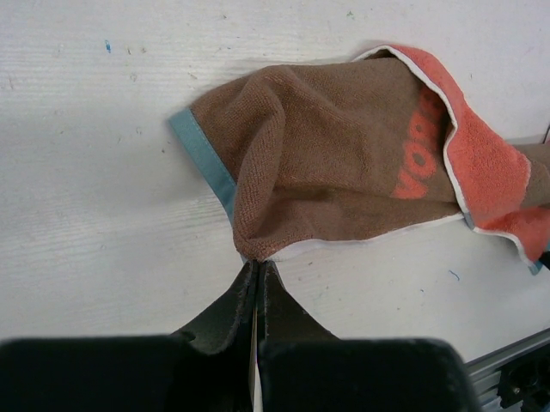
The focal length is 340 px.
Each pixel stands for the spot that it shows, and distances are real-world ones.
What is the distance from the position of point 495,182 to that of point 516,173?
1.9 centimetres

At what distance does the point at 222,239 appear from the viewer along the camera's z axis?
24.3cm

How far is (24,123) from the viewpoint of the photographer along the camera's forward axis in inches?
7.07

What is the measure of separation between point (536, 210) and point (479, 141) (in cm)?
12.8

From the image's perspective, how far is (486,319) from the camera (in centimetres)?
40.4

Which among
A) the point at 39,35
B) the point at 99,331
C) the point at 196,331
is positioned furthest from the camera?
the point at 99,331

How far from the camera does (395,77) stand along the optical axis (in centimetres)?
24.9

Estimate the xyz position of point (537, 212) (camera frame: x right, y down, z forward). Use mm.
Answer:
(267, 4, 344)

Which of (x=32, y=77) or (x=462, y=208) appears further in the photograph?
(x=462, y=208)

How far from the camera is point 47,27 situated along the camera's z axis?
0.566 ft

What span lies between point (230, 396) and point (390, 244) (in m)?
0.275

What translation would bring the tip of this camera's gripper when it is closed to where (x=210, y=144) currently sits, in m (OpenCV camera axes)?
(-0.036, -0.064, 0.060)

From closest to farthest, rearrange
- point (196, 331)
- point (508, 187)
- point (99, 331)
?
point (196, 331), point (99, 331), point (508, 187)

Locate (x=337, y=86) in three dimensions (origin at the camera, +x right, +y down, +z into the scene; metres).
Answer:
(0.039, -0.085, 0.232)

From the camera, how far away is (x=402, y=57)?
0.243m

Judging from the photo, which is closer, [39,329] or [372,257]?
[39,329]

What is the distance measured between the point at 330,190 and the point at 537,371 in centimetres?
44.9

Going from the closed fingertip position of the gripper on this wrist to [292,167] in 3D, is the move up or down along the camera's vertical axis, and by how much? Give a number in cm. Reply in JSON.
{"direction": "up", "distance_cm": 5.2}

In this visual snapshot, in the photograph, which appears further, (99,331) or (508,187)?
(508,187)

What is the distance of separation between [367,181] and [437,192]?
0.080m

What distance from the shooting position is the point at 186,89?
206 millimetres

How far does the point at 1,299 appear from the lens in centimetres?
19.9

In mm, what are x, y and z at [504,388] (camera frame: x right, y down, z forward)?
(307, 246, 454)

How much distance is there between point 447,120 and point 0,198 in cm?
32.0

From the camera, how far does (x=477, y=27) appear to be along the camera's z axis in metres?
0.278

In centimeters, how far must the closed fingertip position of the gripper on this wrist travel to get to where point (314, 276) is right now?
14.5

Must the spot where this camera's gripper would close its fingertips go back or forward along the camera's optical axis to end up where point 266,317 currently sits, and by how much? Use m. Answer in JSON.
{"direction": "back", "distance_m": 0.064}
